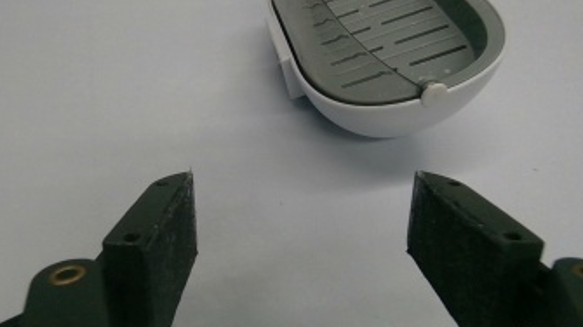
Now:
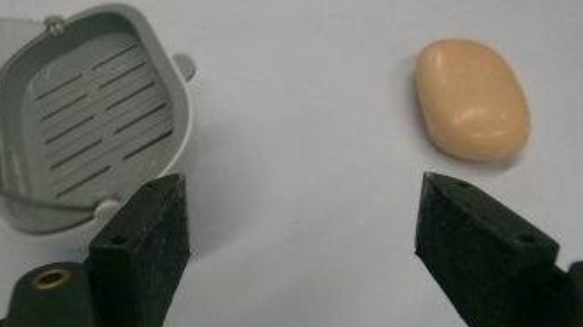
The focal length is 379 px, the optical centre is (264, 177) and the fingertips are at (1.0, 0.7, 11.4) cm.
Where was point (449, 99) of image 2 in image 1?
out of view
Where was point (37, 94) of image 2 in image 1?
[308, 3]
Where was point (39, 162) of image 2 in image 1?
[318, 57]
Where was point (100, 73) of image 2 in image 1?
out of view
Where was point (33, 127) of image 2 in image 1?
[307, 30]
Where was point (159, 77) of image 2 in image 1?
[441, 3]
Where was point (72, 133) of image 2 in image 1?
[348, 39]
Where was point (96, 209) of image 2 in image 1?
[427, 88]
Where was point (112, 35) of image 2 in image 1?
out of view
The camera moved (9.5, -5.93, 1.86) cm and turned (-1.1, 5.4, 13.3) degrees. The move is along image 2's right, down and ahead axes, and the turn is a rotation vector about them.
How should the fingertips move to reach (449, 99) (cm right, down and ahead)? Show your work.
Same point in image 1: out of view, so can't triangulate
Depth ≈ 20.3 cm
Right of the camera = (x - centre x) * depth / focal length = (449 - 264) * 20.3 / 379 = 9.9 cm
Down from the camera = (y - centre y) * depth / focal length = (99 - 177) * 20.3 / 379 = -4.2 cm
From the fingertips = (right, down, depth) - fingertips = (9.9, -4.2, 20.3) - (1.0, 0.7, 11.4) = (8.9, -4.9, 8.9) cm
Between the fingers? no
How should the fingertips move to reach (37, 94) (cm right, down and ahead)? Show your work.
Same point in image 1: (308, 3)
Lens distortion: small
Corrected for the turn = (308, 3) rotated by (1.1, -5.4, -13.3) degrees = (230, -7)
Parallax in x = 230 - 37 = 193 px
Pixels from centre = 230 - 264 = -34 px
Depth = (focal length * move right - pixels from centre * move ahead) / parallax = (379 * 9.5 - (-34) * 1.86) / 193 = (3600.5 - (-63.24)) / 193 = 3663.74 / 193 = 19.0 cm
Right of the camera = (x - centre x) * depth / focal length = (37 - 264) * 19.0 / 379 = -11.4 cm
Down from the camera = (y - centre y) * depth / focal length = (94 - 177) * 19.0 / 379 = -4.2 cm
From the fingertips = (right, down, depth) - fingertips = (-11.4, -4.2, 19.0) - (1.0, 0.7, 11.4) = (-12.4, -4.9, 7.6) cm
Between the fingers? no
